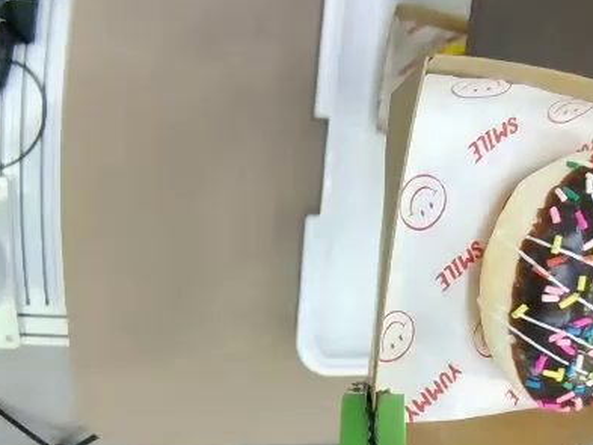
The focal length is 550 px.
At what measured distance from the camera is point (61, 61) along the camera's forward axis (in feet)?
2.06

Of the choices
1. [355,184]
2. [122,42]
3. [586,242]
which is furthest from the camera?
[355,184]

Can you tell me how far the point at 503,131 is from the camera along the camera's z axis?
179 mm

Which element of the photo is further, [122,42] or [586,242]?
[122,42]

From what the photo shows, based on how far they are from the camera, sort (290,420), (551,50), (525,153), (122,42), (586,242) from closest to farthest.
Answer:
(586,242) → (525,153) → (551,50) → (122,42) → (290,420)

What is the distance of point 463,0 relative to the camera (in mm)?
519

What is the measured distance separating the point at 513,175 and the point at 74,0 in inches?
18.64

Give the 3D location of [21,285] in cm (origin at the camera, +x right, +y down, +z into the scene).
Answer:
(-38.3, 8.0, 69.4)

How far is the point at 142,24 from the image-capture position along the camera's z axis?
19.85 inches

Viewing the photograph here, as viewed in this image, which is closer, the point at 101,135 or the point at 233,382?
the point at 101,135

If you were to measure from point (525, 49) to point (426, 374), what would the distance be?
0.25 meters

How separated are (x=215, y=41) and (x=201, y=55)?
0.74 inches

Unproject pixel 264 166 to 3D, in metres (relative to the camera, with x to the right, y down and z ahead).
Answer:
(-0.033, -0.057, 0.558)

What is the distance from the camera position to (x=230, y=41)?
0.52m

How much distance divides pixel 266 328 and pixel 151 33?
1.103 ft

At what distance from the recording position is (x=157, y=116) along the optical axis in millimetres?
529

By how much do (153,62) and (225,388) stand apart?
1.207 ft

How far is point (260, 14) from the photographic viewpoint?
51.8 cm

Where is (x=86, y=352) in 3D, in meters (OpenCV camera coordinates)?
(-0.240, 0.141, 0.579)

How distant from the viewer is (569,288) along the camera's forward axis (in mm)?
155

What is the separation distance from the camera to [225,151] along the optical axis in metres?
0.55

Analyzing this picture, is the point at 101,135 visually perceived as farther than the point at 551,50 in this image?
Yes

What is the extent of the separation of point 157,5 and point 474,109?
0.42 metres
